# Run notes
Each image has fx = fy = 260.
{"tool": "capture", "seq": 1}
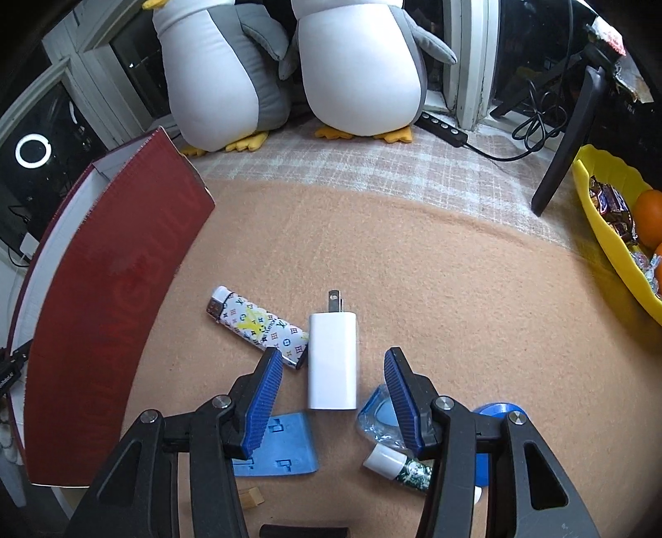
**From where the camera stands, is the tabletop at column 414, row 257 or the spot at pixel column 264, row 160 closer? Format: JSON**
{"result": "tabletop at column 414, row 257"}

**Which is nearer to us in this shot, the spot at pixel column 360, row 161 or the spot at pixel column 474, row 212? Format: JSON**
{"result": "spot at pixel column 474, row 212"}

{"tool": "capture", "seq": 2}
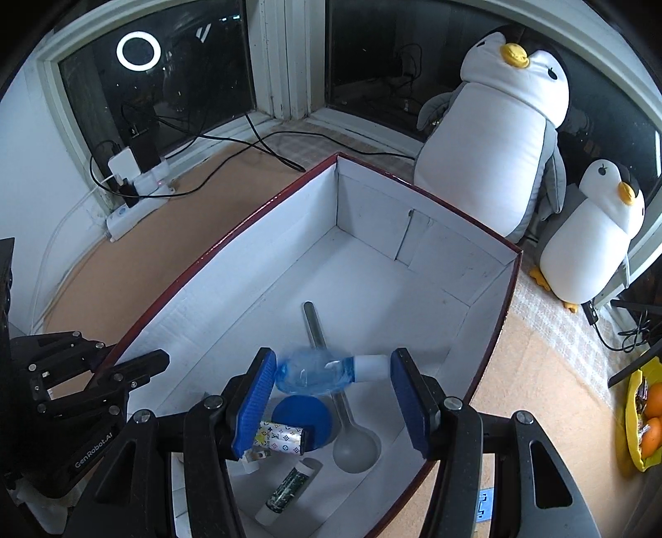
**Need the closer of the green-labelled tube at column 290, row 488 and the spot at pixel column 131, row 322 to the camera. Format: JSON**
{"result": "green-labelled tube at column 290, row 488"}

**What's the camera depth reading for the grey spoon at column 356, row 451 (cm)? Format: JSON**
{"result_cm": 18.2}

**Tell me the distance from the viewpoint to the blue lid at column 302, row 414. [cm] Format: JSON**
{"result_cm": 18.5}

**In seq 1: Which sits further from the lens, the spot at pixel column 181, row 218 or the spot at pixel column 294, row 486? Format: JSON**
{"result": "spot at pixel column 181, row 218"}

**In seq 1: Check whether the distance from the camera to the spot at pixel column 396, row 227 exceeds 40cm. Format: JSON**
{"result": false}

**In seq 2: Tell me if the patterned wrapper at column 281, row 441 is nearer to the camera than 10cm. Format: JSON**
{"result": false}

